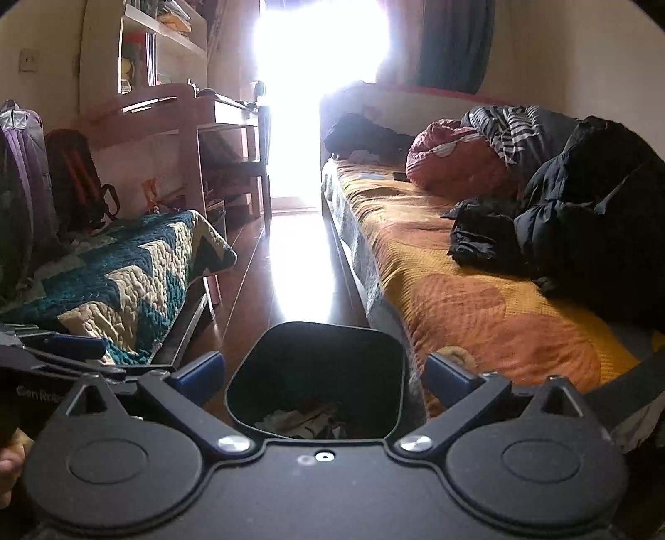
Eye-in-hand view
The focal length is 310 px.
1. Estimate depth: the trash at pixel (303, 420). (in metres)
Around 0.47 m.
2. what is distance of point (250, 252) to the camera
(in metres)
Around 1.50 m.
3. From this vantage point, how far off is point (566, 192) (metres)?
Around 0.32 m.
4. How far is point (149, 495) from where the picture was taken (metres)?
Around 0.04 m.
5. Which sits closer to the camera, point (425, 80) or point (247, 125), in this frame?
Point (247, 125).
